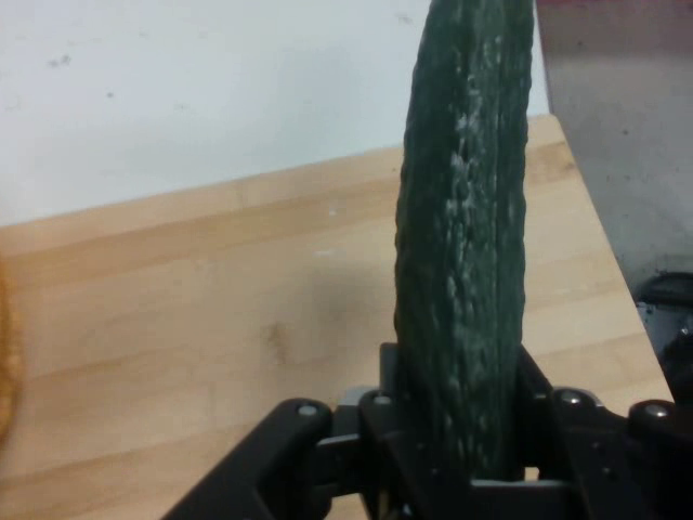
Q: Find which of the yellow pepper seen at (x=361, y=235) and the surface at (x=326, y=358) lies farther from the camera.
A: I don't see any yellow pepper in this image.
